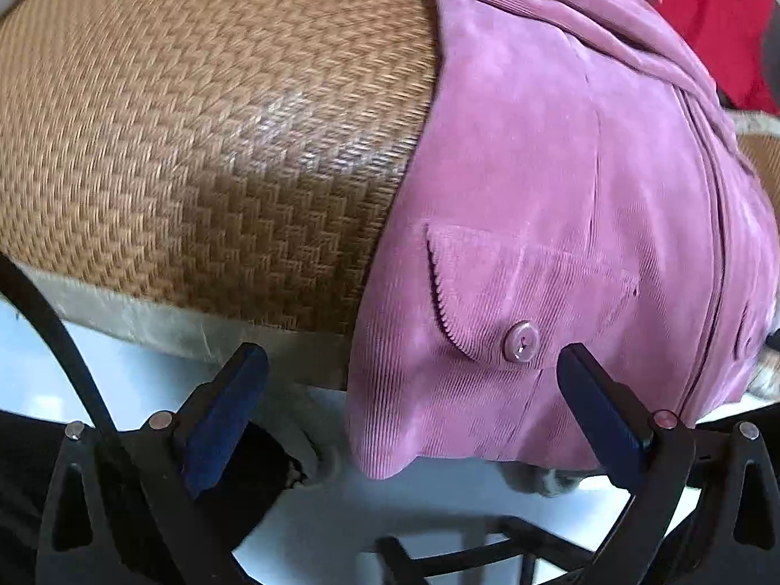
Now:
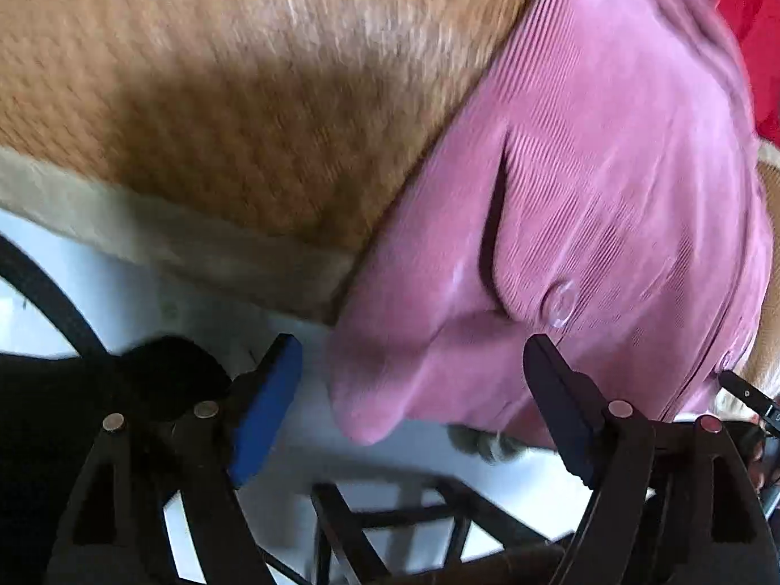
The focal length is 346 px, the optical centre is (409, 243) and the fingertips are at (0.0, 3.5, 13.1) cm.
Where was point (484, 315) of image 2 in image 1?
[458, 363]
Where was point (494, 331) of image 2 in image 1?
[472, 374]
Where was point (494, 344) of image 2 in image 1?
[477, 384]
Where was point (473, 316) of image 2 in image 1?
[450, 365]
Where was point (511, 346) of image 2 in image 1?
[494, 384]
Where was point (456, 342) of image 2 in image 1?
[443, 387]
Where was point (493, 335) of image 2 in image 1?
[471, 377]
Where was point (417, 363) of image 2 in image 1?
[409, 407]
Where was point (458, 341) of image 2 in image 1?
[444, 386]
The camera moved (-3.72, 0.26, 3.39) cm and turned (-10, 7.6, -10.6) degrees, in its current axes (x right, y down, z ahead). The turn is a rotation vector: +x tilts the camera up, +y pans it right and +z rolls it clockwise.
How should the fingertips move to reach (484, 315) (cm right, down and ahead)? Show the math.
Match in image 1: (458, 363)
Lens distortion: small
Without the rotation = (458, 363) rotated by (10, -7.6, 10.6) degrees = (395, 301)
Shift in x = 395 - 484 = -89 px
Pixels from centre = 395 - 409 = -14 px
Depth = (focal length × move right - pixels from centre × move ahead) / shift = (346 × (-3.72) - (-14) × 3.39) / (-89) = (-1287.12 - (-47.46)) / (-89) = -1239.66 / (-89) = 13.9 cm
Right of the camera = (x - centre x) × depth / focal length = (484 - 409) × 13.9 / 346 = 3.0 cm
Down from the camera = (y - centre y) × depth / focal length = (315 - 243) × 13.9 / 346 = 2.9 cm
Offset = (right, down, depth) - fingertips = (3.0, 2.9, 13.9) - (0.0, 3.5, 13.1) = (3.0, -0.6, 0.8) cm
Would the fingertips close on that exact spot? maybe
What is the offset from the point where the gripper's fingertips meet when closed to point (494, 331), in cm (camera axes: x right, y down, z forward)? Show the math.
Match in image 1: (472, 374)
Lens distortion: small
Without the rotation = (472, 374) rotated by (10, -7.6, 10.6) degrees = (405, 312)
Shift in x = 405 - 494 = -89 px
Pixels from centre = 405 - 409 = -4 px
Depth = (focal length × move right - pixels from centre × move ahead) / shift = (346 × (-3.72) - (-4) × 3.39) / (-89) = (-1287.12 - (-13.56)) / (-89) = -1273.56 / (-89) = 14.3 cm
Right of the camera ≈ 3.7 cm
Down from the camera ≈ 3.8 cm
Offset = (right, down, depth) - fingertips = (3.7, 3.8, 14.3) - (0.0, 3.5, 13.1) = (3.7, 0.3, 1.2) cm
Would the fingertips close on that exact spot? maybe
